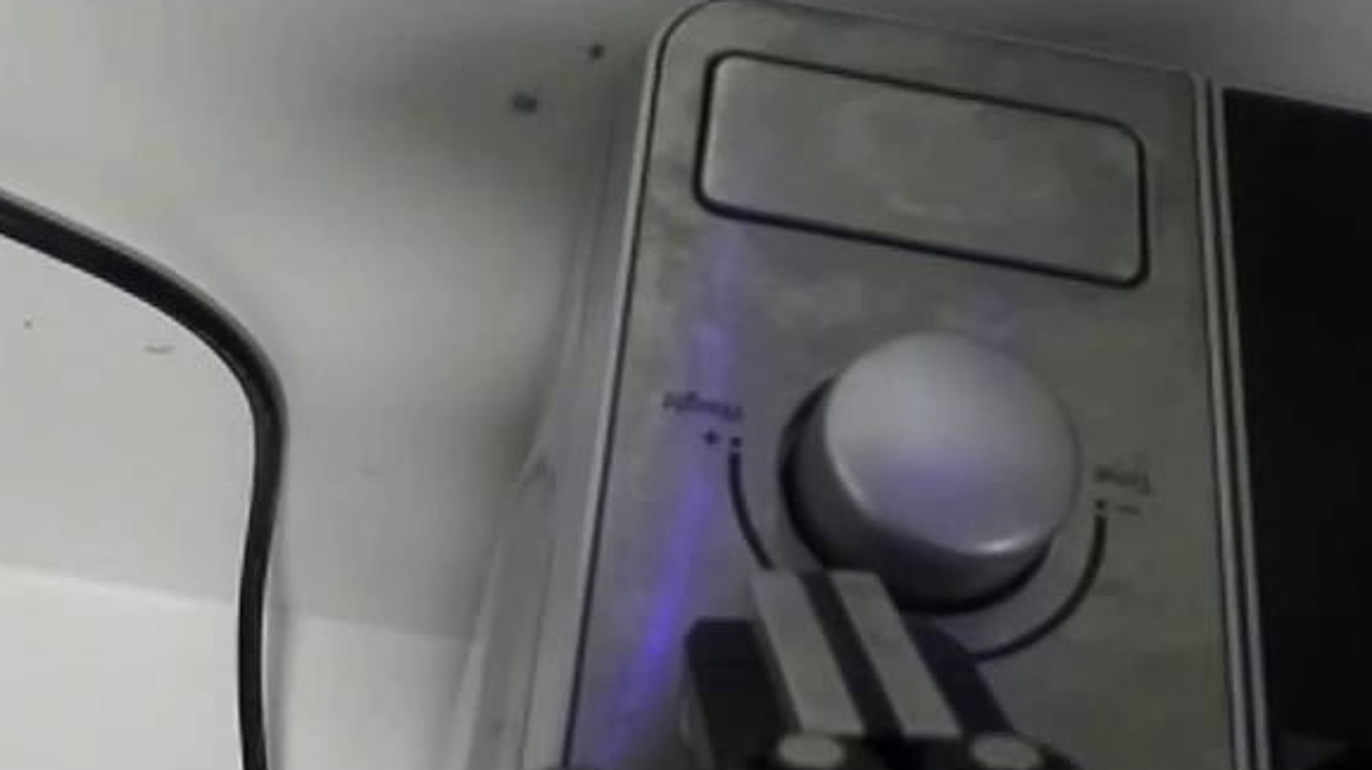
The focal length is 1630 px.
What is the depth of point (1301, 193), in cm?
21.9
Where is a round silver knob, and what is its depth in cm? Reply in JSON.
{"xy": [938, 464], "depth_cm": 18.3}
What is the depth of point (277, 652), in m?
0.497
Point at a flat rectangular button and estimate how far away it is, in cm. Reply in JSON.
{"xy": [923, 167], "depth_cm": 21.4}
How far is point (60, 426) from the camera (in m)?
0.409
